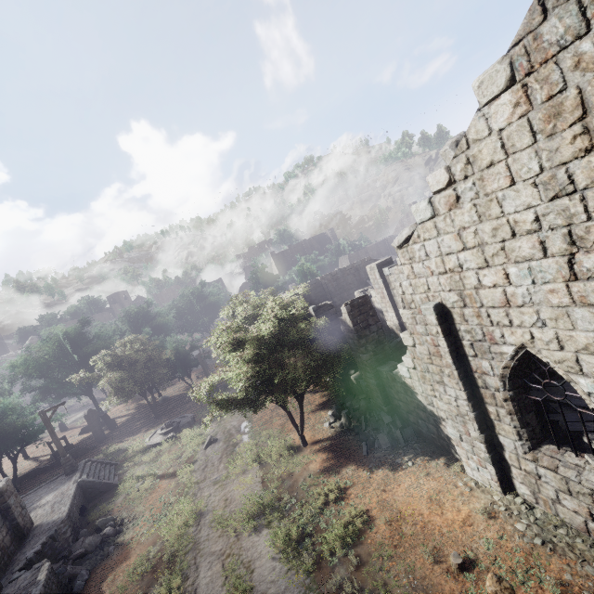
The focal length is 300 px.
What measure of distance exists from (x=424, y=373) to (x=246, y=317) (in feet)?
38.2

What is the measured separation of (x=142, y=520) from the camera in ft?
48.9

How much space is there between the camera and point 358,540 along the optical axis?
905 cm

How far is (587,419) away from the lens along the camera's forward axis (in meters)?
7.51

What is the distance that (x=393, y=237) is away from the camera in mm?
59312

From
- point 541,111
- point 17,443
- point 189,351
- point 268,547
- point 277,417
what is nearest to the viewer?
point 541,111

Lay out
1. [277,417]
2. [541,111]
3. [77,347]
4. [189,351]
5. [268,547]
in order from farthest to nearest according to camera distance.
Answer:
[77,347], [189,351], [277,417], [268,547], [541,111]

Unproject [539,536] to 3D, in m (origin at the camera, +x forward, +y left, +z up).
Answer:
(7.21, -5.90, -5.83)

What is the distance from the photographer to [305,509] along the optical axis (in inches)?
439

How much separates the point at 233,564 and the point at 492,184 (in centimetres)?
1323

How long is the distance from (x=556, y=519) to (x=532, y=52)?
1013 cm

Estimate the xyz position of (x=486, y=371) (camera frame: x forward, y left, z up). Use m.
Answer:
(7.66, -4.89, -1.93)

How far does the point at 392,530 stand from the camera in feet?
29.1

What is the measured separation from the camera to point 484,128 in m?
5.28

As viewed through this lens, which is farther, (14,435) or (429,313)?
(14,435)

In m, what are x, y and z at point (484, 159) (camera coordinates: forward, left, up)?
(5.50, -3.48, 2.55)

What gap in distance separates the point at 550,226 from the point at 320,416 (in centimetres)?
1528

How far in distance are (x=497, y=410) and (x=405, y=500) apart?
4.45 metres

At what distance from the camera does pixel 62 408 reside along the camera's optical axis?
182ft

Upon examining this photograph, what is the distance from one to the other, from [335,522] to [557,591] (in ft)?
19.2

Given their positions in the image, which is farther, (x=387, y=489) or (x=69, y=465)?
(x=69, y=465)

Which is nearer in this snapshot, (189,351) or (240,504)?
(240,504)

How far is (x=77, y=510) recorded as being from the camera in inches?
644
